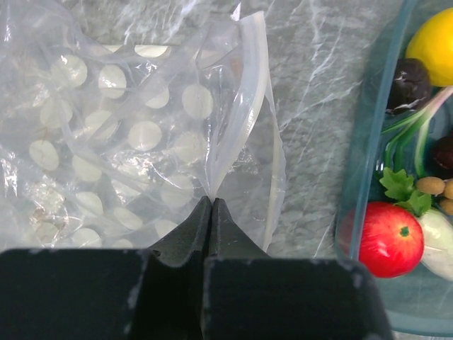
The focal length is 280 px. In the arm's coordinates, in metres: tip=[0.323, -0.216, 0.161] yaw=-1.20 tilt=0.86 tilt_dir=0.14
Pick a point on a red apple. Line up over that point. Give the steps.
Red apple: at (392, 244)
Where the gripper would land: (186, 181)
Gap right in the image: about 0.187 m
Gap up in the image: about -0.057 m
Image right, in the arm's axes = (cos(yaw), sin(yaw)) = (cos(-1.20), sin(-1.20)) = (0.362, -0.932)
Image up, in the arm's axes = (-sin(yaw), cos(yaw)) = (0.932, 0.362)
Move = gap right * image right + gap up * image up = 0.187 * (0.362, -0.932) + (-0.057) * (0.932, 0.362) = (0.015, -0.195) m
Target = tip + move = (0.323, -0.216) + (0.015, -0.195) = (0.338, -0.411) m
Distance to move = sqrt(0.015^2 + (-0.195)^2) = 0.196 m
Lined up to begin with (within 0.02 m)? 0.196 >= 0.02, so no
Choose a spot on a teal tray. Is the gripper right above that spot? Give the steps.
Teal tray: at (417, 297)
Where the gripper would land: (186, 181)
Gap right in the image: about 0.315 m
Gap up in the image: about -0.166 m
Image right, in the arm's axes = (cos(yaw), sin(yaw)) = (cos(-1.20), sin(-1.20)) = (0.362, -0.932)
Image up, in the arm's axes = (-sin(yaw), cos(yaw)) = (0.932, 0.362)
Move = gap right * image right + gap up * image up = 0.315 * (0.362, -0.932) + (-0.166) * (0.932, 0.362) = (-0.041, -0.354) m
Target = tip + move = (0.323, -0.216) + (-0.041, -0.354) = (0.282, -0.570) m
Distance to move = sqrt((-0.041)^2 + (-0.354)^2) = 0.356 m
Lined up (within 0.02 m)? 0.356 >= 0.02, so no
